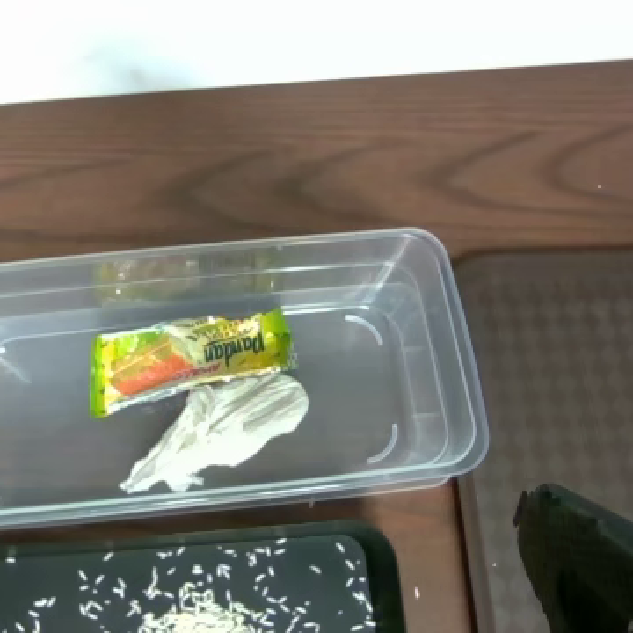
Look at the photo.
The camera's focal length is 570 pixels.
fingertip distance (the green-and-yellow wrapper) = 28.4 centimeters
